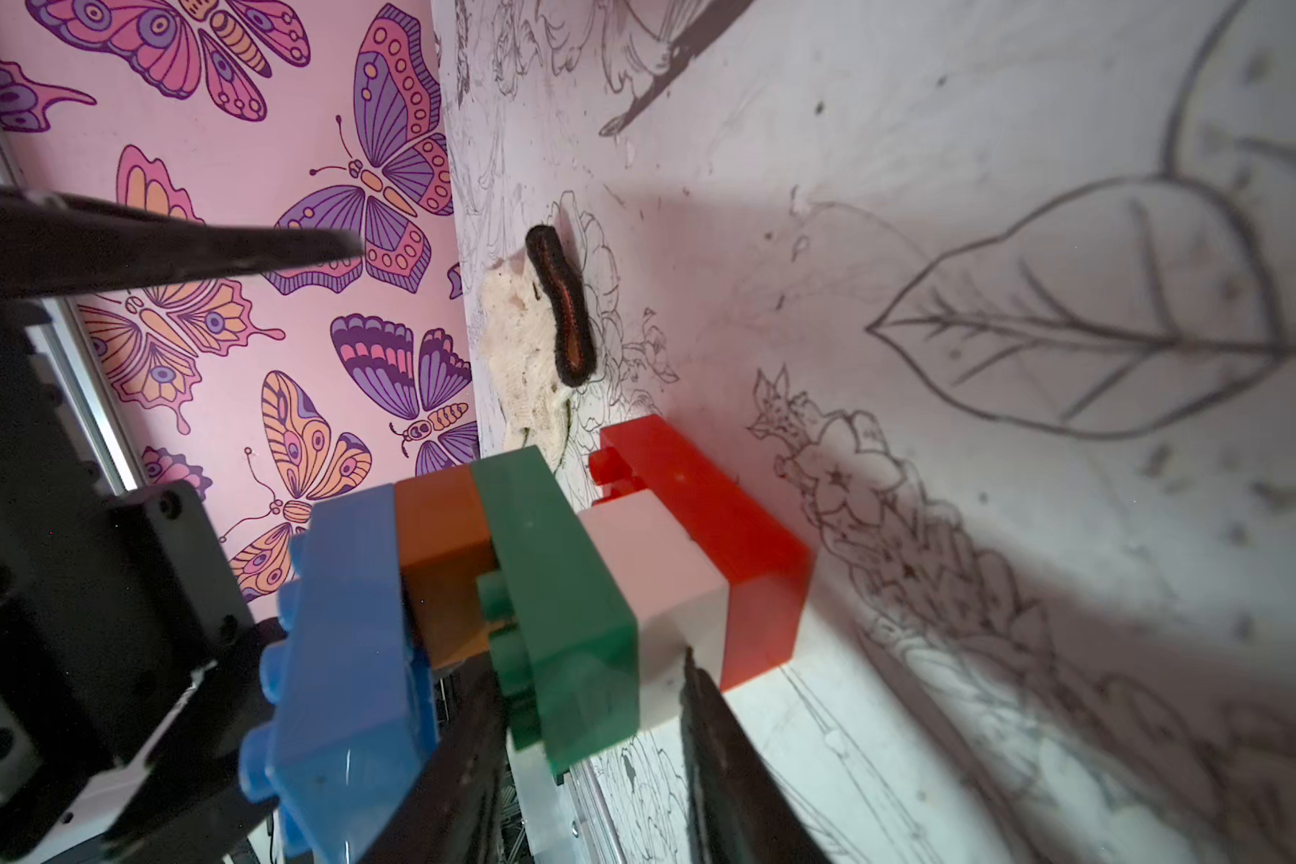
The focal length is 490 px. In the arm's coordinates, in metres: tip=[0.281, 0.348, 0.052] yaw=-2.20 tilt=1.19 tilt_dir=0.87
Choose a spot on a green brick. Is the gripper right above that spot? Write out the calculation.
Green brick: pixel (573, 628)
Spot straight below the gripper: (596, 699)
Gap right in the image ≈ 0.001 m
Gap up in the image ≈ 0.019 m
Image right, in the arm's axes = (cos(yaw), sin(yaw)) = (cos(-2.20), sin(-2.20)) = (-0.589, -0.808)
Image up, in the arm's axes = (-sin(yaw), cos(yaw)) = (0.808, -0.589)
Move = gap right × image right + gap up × image up = 0.001 × (-0.589, -0.808) + 0.019 × (0.808, -0.589) = (0.015, -0.012) m
Goal = tip + move = (0.281, 0.348) + (0.015, -0.012) = (0.296, 0.336) m
Length of the move = √(0.015² + (-0.012)²) = 0.019 m
Lined up (within 0.02 m)? 0.019 < 0.02, so yes
